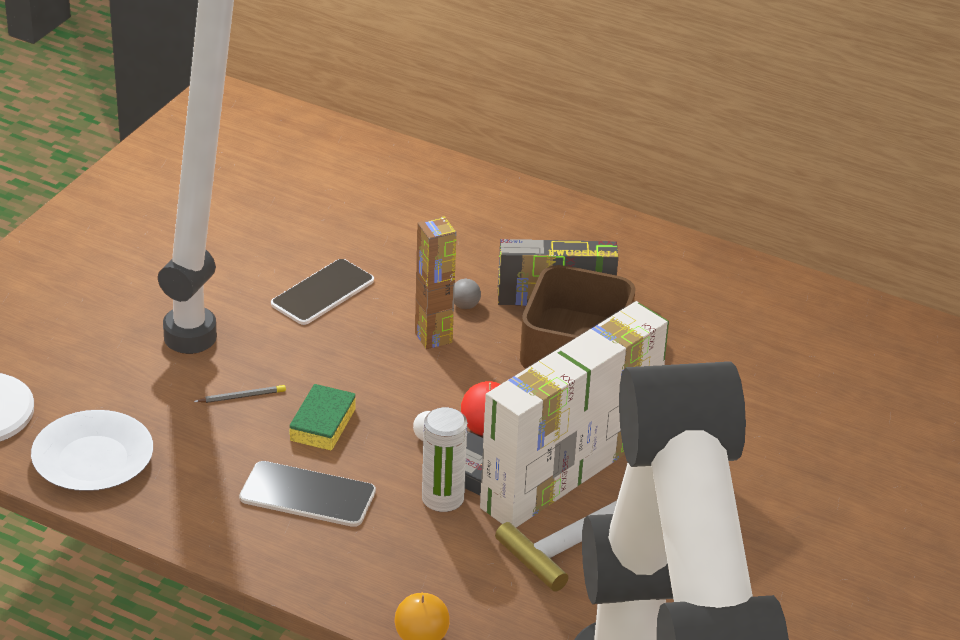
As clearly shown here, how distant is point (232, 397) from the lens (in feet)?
9.70

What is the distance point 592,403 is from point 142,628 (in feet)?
3.97

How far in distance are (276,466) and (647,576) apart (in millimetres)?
611

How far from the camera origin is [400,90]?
11.238 ft

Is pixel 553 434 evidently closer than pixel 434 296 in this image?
Yes

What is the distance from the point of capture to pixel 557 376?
2725 mm

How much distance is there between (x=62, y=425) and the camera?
2883mm

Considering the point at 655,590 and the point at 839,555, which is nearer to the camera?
the point at 655,590

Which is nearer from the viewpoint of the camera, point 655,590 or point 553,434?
point 655,590

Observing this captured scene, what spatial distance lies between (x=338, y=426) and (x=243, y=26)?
2.891 feet

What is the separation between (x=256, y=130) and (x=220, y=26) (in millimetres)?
767

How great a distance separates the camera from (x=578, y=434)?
278.9 centimetres

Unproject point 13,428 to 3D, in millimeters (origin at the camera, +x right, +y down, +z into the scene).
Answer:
(-600, 139, 2877)

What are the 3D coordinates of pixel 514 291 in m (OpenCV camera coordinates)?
(0.048, -0.040, 3.125)

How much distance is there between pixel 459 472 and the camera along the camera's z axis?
2.77 meters

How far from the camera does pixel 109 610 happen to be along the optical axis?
3.71m

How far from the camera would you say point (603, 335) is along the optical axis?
279.1cm

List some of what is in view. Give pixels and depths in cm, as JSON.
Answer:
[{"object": "ball", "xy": [466, 294], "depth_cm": 310.1}]
